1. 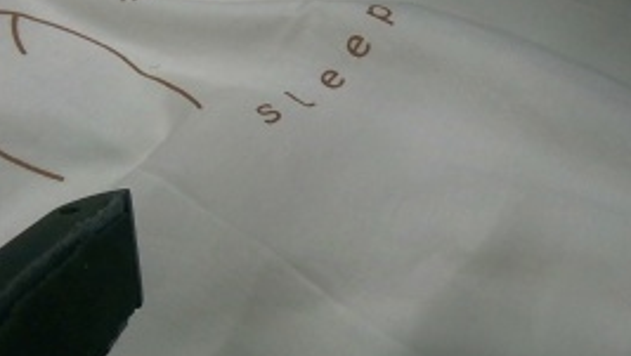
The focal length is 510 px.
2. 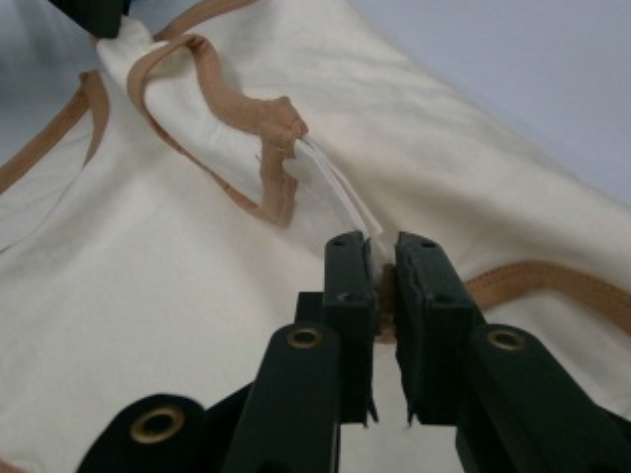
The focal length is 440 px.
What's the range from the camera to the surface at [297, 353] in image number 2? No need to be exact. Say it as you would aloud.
three inches
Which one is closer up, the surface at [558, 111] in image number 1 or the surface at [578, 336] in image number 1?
the surface at [578, 336] in image number 1
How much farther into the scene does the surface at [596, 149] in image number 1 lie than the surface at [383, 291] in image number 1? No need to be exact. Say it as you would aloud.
one inch
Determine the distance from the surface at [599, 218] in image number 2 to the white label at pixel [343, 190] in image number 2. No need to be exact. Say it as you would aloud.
three inches
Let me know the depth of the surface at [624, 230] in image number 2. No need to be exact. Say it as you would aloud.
five inches
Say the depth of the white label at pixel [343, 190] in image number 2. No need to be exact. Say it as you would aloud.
five inches
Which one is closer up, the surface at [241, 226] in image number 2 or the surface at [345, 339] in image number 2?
the surface at [345, 339] in image number 2
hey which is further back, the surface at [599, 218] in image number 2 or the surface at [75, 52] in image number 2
the surface at [75, 52] in image number 2
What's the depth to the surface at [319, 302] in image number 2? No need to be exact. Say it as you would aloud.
three inches
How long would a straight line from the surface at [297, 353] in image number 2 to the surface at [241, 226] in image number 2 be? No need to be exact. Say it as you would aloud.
five inches
